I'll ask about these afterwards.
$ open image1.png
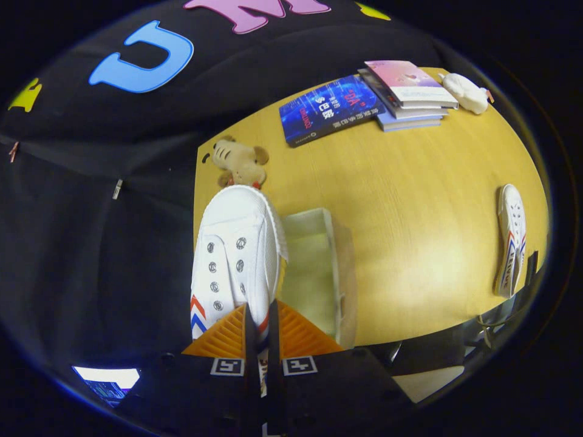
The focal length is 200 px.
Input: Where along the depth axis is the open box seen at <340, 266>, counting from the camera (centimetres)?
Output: around 23.3cm
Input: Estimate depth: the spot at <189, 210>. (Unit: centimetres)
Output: around 96.5cm
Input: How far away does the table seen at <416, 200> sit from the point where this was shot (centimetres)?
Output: around 33.8cm
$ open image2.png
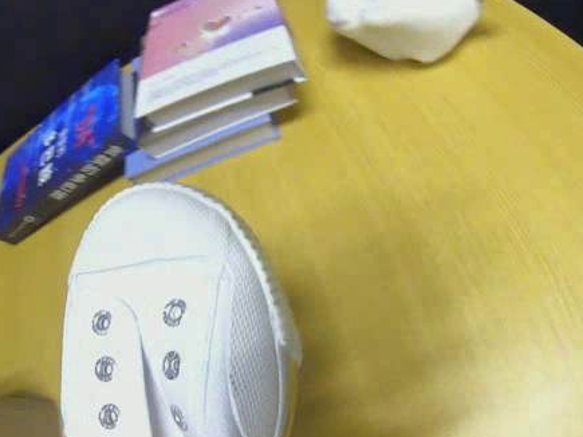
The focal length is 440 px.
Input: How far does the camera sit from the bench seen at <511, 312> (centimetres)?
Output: around 26.8cm
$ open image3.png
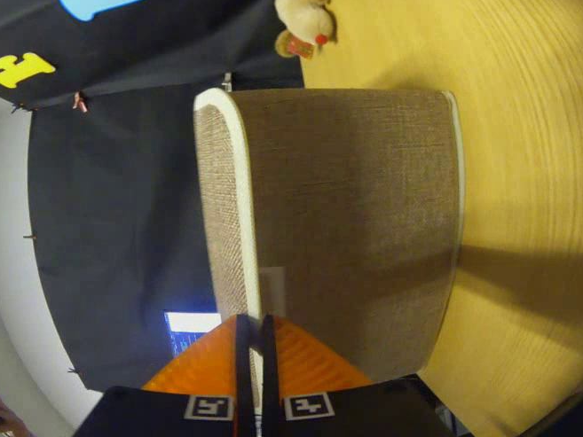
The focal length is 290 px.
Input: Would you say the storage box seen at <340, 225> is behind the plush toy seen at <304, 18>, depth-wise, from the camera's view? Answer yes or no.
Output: no
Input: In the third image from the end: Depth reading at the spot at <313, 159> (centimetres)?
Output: around 47.0cm
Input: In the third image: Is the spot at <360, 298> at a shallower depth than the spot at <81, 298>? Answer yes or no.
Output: yes
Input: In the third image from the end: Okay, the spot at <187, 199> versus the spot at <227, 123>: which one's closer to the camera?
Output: the spot at <227, 123>
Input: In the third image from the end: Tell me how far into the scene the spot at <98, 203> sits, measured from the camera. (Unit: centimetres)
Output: around 57.5cm
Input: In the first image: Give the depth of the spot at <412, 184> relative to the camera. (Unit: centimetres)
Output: around 34.7cm
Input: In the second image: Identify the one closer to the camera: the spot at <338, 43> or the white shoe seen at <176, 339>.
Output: the white shoe seen at <176, 339>
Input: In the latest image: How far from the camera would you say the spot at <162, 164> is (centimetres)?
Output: around 104.0cm
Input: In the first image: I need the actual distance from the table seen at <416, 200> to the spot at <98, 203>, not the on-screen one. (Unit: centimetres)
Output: around 112.7cm
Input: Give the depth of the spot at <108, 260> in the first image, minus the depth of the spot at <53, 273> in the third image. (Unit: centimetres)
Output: -55.4cm
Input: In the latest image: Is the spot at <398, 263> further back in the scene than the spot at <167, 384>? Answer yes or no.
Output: yes
